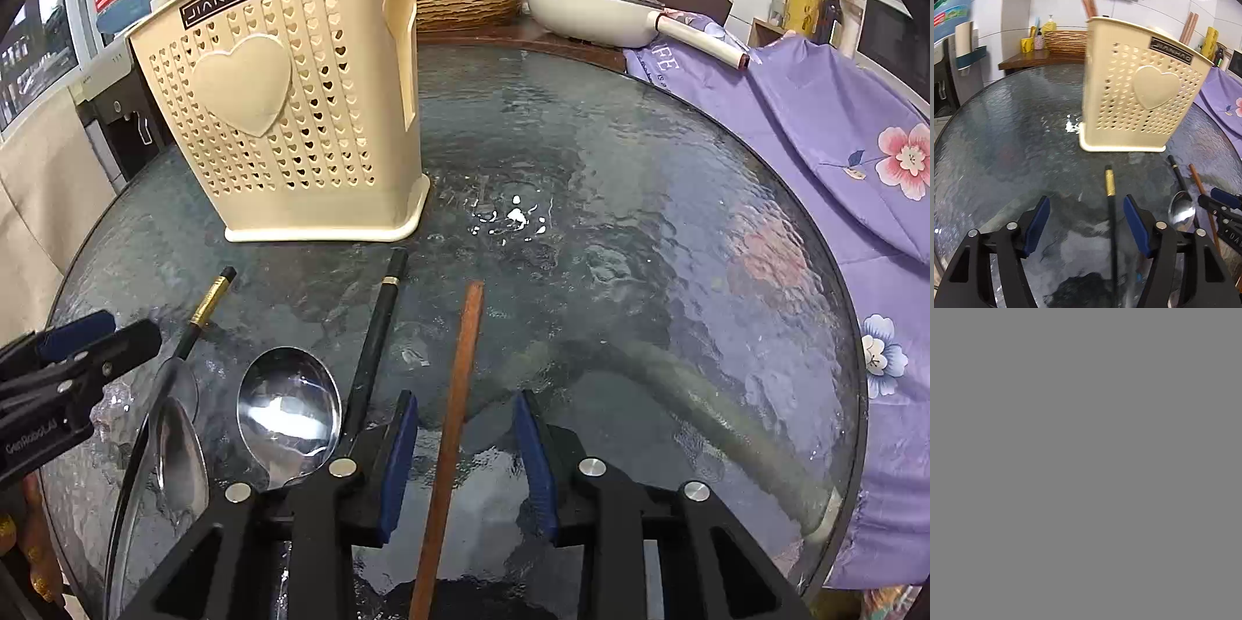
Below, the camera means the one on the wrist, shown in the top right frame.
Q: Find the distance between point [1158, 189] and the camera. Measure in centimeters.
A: 16.3
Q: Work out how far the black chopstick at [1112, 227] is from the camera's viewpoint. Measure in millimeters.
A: 128
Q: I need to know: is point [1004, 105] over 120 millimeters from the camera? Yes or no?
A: yes
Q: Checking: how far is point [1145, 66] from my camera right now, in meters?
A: 0.106
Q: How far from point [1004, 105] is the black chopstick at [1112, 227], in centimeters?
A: 29.1
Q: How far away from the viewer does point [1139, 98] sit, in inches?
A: 5.3
